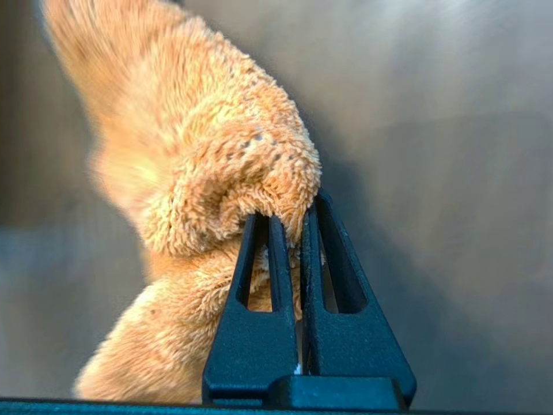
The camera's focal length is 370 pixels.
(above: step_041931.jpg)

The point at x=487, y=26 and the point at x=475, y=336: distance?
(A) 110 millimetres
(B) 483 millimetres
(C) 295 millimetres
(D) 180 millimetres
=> (A)
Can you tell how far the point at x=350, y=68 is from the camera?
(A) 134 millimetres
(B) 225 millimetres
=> (A)
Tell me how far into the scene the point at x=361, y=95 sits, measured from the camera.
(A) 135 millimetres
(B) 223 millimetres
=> (A)
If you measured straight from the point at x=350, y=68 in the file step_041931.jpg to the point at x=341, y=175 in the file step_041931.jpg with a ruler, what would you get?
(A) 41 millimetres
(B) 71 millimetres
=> (A)
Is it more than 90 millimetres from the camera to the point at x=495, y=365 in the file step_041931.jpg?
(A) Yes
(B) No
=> (A)
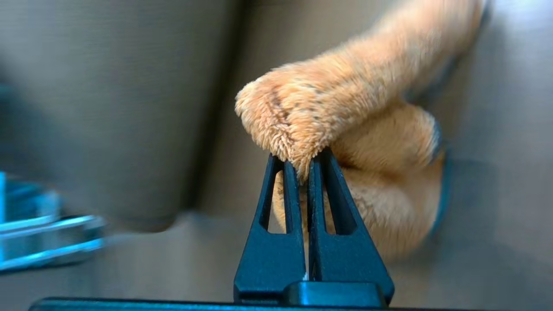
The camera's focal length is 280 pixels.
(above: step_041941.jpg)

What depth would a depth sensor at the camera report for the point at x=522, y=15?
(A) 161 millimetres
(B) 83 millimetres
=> (A)
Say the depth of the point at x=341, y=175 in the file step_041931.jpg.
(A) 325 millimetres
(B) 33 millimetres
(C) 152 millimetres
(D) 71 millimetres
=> (C)
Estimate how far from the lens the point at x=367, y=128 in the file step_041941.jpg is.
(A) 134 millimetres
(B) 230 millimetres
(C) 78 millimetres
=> (A)
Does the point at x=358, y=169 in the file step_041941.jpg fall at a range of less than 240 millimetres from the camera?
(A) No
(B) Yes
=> (B)
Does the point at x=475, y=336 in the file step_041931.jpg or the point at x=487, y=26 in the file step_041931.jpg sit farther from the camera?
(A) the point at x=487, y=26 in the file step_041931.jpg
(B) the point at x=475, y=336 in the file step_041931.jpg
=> (B)
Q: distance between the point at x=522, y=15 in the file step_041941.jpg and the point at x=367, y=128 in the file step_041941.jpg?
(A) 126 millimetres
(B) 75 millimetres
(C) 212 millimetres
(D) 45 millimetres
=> (A)
